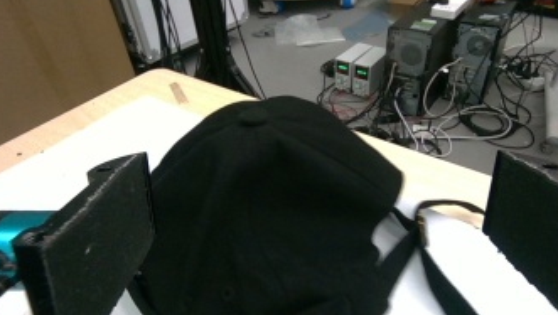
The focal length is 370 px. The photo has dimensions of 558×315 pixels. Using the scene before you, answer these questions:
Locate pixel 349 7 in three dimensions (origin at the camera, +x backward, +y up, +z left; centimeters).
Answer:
(-265.3, 109.6, -51.7)

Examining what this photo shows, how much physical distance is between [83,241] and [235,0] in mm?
2363

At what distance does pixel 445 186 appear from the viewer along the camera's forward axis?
1.026ft

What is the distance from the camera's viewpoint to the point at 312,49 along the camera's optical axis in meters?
2.143

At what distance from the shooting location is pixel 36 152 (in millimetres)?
411

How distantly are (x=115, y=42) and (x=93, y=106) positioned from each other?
54.45 inches

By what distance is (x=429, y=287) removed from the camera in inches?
9.05

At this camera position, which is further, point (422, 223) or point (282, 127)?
point (422, 223)

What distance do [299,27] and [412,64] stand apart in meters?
1.179

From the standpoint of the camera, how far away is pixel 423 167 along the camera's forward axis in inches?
13.28

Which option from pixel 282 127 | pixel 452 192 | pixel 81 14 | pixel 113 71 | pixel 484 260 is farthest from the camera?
pixel 113 71

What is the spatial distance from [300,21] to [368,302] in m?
2.444

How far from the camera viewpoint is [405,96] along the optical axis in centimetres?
144.9

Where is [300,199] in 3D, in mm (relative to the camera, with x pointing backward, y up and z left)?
(-213, -24, -13)

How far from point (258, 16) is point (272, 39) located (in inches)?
18.57

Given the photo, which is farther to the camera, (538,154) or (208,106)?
(538,154)

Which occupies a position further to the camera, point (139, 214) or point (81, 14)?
point (81, 14)

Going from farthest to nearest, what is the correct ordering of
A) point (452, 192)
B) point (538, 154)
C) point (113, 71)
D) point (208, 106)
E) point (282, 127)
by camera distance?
point (113, 71)
point (538, 154)
point (208, 106)
point (452, 192)
point (282, 127)

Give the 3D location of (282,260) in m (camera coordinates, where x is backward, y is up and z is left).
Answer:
(-0.202, -0.056, -0.002)

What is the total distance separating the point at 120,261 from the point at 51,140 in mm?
425

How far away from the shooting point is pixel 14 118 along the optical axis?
4.952 ft

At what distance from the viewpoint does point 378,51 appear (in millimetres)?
1665

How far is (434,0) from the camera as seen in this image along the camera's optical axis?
1422mm
